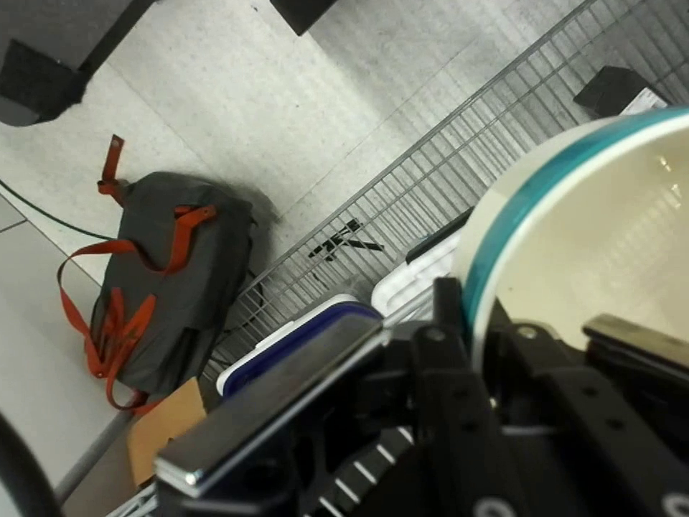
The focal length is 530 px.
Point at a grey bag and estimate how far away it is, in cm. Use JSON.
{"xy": [190, 301], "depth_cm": 88.5}
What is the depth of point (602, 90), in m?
0.724
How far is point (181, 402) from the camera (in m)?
0.907
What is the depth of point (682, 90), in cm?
78.3
